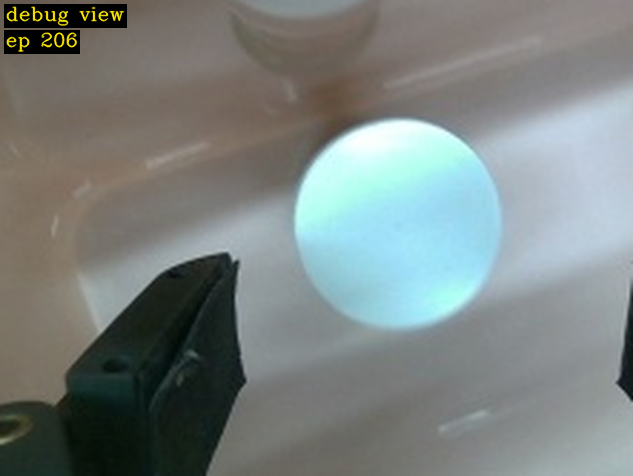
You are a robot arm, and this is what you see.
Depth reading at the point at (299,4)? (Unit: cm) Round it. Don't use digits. Eleven centimetres
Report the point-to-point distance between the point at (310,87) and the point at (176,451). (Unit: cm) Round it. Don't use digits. Eleven centimetres
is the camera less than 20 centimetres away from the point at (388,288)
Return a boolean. True
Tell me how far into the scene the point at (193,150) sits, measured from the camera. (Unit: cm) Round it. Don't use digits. Seventeen centimetres
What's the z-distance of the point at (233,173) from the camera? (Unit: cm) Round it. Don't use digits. Seventeen centimetres
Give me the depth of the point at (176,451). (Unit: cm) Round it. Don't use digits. Eight centimetres
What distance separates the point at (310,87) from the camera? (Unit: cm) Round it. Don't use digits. Seventeen centimetres
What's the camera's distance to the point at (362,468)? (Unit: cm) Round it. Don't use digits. Eighteen centimetres
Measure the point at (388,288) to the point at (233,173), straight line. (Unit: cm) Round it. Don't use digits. Seven centimetres
